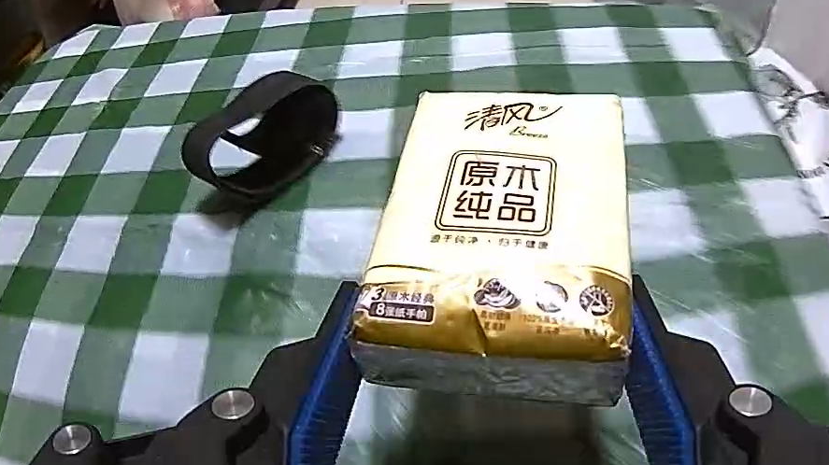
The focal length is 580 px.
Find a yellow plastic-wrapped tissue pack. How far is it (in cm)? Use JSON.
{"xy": [497, 278], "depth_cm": 10.3}
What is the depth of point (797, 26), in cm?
70.5
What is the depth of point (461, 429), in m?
0.150
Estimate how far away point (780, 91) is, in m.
0.728
